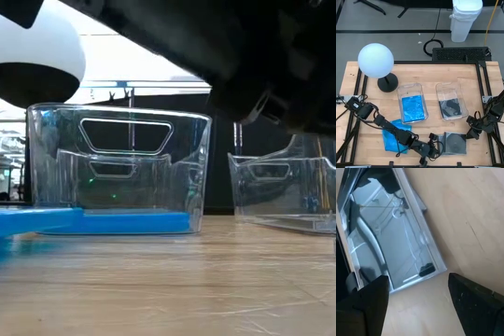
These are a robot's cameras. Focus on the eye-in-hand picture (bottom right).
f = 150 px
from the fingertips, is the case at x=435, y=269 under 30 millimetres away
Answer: yes
